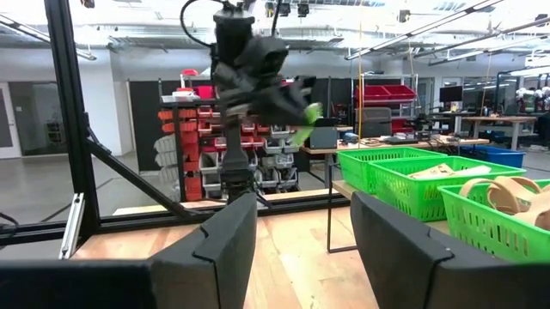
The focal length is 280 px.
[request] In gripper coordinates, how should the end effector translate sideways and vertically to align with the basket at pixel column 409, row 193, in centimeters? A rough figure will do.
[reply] 15 centimeters right / 10 centimeters down.
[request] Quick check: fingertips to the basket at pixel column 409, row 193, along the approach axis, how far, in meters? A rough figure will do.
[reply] About 0.20 meters.
